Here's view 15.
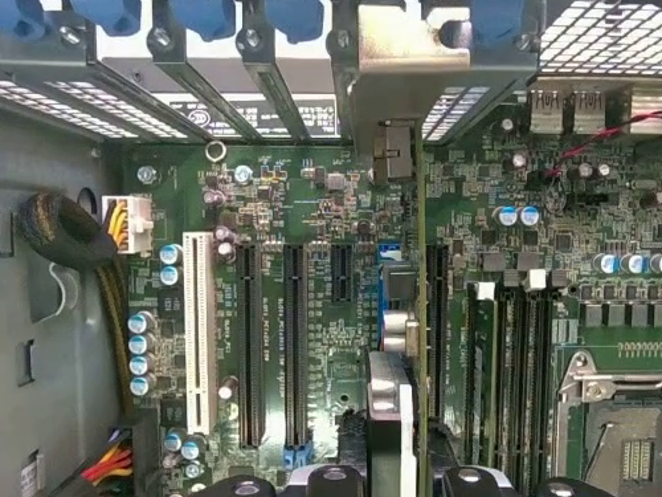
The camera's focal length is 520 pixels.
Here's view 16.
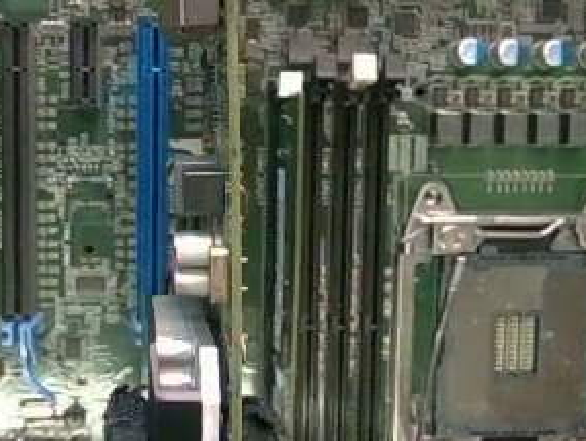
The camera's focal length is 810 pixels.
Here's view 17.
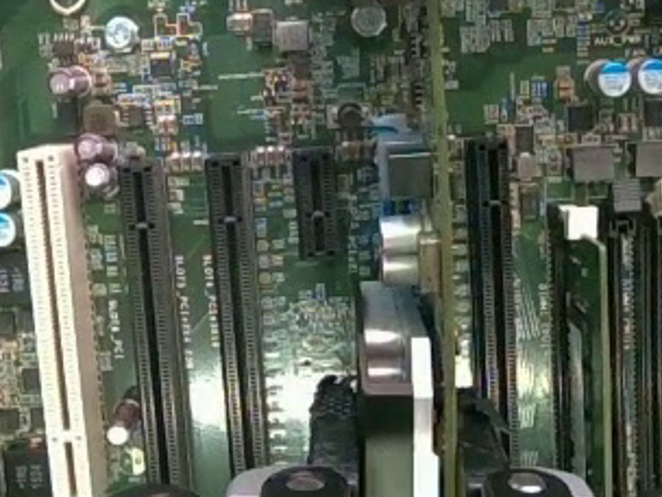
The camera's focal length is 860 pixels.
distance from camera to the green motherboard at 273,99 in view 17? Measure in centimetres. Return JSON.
{"value_cm": 20.2}

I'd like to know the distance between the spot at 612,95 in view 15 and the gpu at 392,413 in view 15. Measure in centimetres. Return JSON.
{"value_cm": 16.3}

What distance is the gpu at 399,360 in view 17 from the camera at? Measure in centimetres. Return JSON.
{"value_cm": 13.7}

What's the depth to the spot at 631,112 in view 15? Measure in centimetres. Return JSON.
{"value_cm": 19.6}

